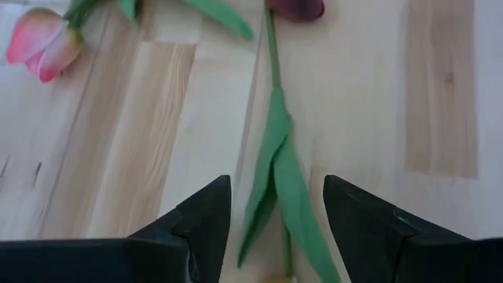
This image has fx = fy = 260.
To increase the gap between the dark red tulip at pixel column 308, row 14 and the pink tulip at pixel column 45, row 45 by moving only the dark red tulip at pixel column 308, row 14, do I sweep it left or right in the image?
right

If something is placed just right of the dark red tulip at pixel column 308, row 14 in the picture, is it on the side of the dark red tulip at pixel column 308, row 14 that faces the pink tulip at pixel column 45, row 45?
no

